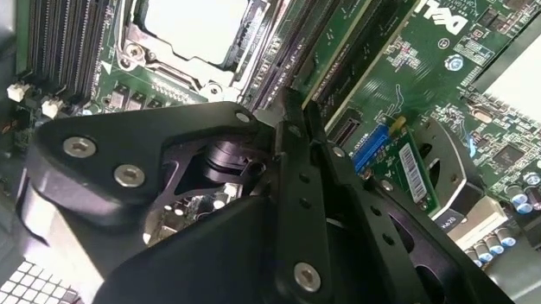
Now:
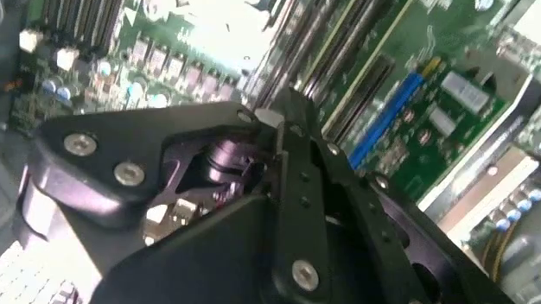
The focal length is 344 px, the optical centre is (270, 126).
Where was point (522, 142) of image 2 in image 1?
[497, 192]
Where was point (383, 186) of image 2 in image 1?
on the gripper
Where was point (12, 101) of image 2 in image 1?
[13, 135]
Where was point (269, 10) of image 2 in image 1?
[233, 69]
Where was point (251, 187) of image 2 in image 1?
on the gripper
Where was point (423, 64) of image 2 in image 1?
[392, 118]
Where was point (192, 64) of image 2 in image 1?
hidden
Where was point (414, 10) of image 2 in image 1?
[381, 69]
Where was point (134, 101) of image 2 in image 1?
hidden
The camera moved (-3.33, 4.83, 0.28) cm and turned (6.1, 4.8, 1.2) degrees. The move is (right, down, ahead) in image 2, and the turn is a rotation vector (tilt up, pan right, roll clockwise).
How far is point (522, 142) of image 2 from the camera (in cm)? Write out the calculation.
Match in image 1: (497, 192)
Lens distortion: small
With the camera's turn undone = (497, 192) rotated by (-6.1, -4.8, -1.2) degrees = (464, 222)
Disparity in y = 222 - 142 = 80 px
Pixels from centre = 222 - 126 = 96 px
Depth = (focal length * move down - pixels from centre * move ahead) / disparity = (344 * 4.83 - 96 * 0.28) / 80 = (1661.52 - 26.88) / 80 = 1634.64 / 80 = 20.4 cm
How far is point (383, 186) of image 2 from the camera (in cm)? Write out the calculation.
Match in image 1: it moves with the camera, so can't triangulate
Depth by eye ~ 11.8 cm
